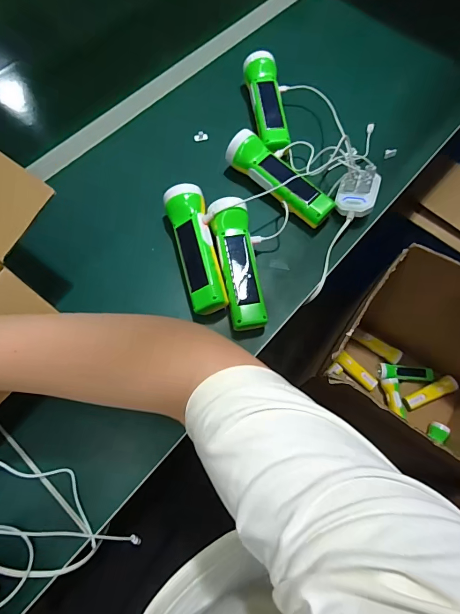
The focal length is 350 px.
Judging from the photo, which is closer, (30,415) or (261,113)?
(30,415)

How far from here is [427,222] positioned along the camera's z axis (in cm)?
77.1

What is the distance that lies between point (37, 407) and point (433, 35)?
3.087ft

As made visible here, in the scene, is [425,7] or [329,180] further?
[425,7]

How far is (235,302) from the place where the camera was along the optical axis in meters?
0.414

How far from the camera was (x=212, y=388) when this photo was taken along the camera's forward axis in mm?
240

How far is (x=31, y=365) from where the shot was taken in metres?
0.267

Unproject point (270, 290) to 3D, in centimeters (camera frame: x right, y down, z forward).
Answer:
(5.3, -2.1, 45.7)

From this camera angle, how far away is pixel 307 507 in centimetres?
16.5

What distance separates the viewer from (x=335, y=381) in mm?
659

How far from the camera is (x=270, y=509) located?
0.586 feet

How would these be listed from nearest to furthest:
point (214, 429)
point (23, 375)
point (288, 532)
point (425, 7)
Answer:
point (288, 532), point (214, 429), point (23, 375), point (425, 7)

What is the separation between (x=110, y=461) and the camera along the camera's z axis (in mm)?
381

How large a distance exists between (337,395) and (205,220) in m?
0.554

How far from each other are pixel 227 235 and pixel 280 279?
0.092 metres

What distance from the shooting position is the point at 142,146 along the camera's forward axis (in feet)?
1.756

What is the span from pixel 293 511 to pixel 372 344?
1.074 metres

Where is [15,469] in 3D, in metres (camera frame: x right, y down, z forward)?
(-0.226, 0.171, 0.365)

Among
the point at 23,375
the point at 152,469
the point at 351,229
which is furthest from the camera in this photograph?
the point at 351,229

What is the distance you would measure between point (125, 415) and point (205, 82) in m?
0.549

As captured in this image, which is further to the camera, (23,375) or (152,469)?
(152,469)

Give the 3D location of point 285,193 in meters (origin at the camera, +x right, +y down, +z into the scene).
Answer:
(0.075, -0.154, 0.471)

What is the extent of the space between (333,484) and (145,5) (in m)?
0.908
